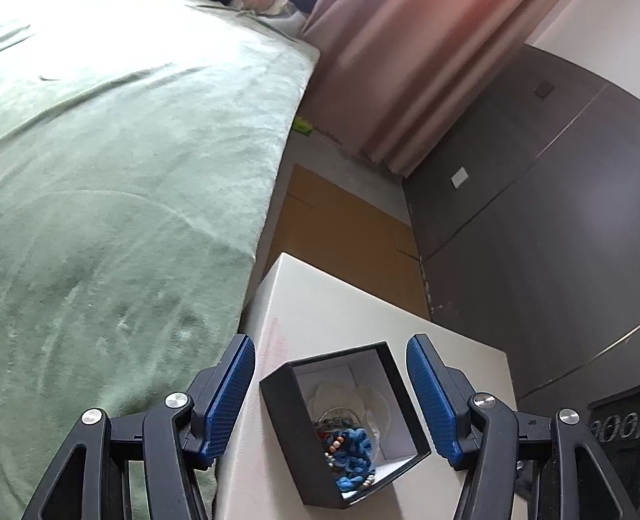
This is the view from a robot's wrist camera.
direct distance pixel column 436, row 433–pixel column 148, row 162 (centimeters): 37.9
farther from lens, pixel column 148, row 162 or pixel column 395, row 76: pixel column 395, row 76
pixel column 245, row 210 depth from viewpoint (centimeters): 36.2
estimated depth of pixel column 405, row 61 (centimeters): 119.5
